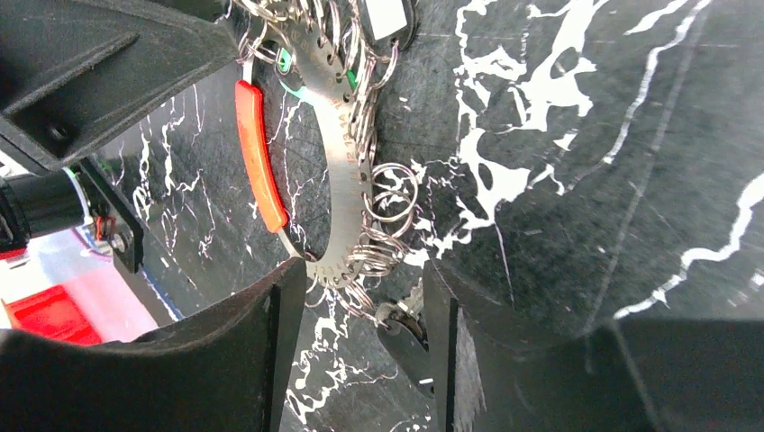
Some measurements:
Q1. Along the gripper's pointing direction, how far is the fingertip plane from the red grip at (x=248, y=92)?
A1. ~9.2 centimetres.

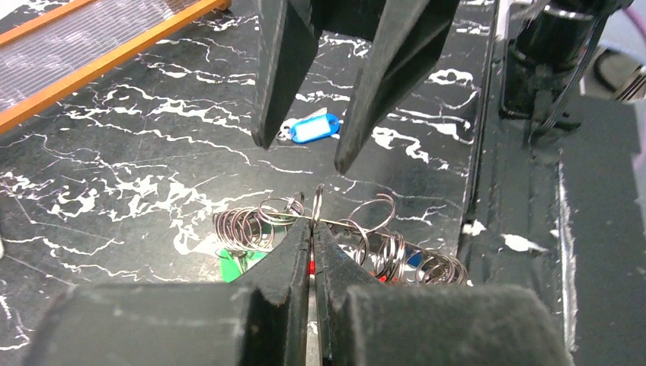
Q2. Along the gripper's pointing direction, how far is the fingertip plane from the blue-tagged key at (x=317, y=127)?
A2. ~16.4 centimetres.

